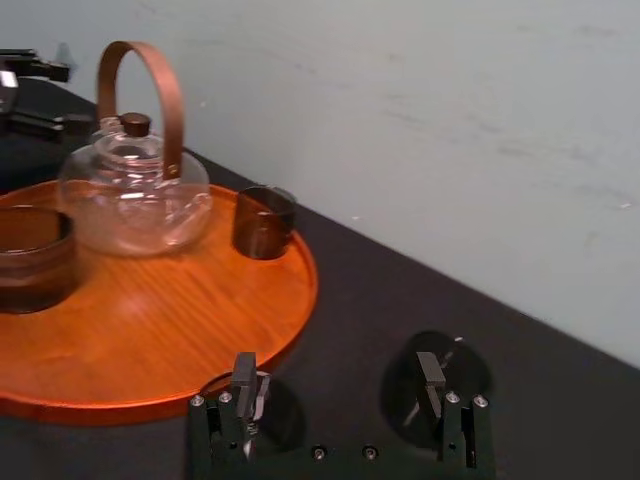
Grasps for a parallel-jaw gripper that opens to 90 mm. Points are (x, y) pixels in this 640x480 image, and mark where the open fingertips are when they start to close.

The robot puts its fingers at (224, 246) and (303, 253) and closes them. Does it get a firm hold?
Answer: No

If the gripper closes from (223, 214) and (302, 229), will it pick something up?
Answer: Yes

